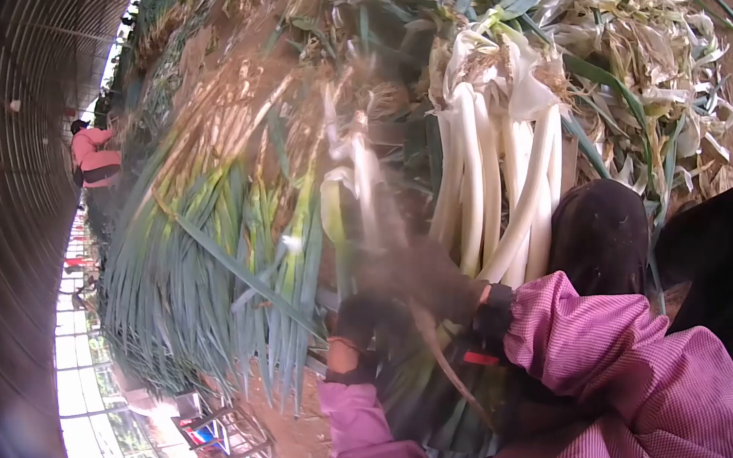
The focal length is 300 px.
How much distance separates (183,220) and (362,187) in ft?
1.570

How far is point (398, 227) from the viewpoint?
0.372 meters

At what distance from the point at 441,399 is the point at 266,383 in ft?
1.781

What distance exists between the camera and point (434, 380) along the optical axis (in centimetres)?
36.4

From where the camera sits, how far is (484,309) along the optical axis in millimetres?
279

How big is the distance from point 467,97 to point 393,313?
1.085 feet

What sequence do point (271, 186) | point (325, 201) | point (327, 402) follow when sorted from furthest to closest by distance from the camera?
point (271, 186)
point (325, 201)
point (327, 402)

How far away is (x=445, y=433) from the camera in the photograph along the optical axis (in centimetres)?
31.3

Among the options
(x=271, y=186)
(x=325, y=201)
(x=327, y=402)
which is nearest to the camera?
(x=327, y=402)

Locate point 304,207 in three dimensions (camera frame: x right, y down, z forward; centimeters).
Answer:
(-12.3, -4.1, 58.0)

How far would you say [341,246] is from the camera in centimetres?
55.4

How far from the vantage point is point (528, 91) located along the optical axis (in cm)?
26.2

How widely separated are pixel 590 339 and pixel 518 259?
0.132 metres

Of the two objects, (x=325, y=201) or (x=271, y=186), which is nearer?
(x=325, y=201)

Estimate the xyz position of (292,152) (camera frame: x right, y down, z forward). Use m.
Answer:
(-0.161, -0.161, 0.610)

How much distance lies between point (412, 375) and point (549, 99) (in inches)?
15.16

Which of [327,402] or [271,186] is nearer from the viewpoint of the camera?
[327,402]

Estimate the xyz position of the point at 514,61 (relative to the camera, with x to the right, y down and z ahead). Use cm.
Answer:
(19.5, -22.2, 31.6)

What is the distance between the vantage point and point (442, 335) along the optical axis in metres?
0.332

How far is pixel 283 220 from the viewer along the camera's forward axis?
64.9 cm

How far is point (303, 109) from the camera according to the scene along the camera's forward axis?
59.7cm

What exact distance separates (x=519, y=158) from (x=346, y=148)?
296mm
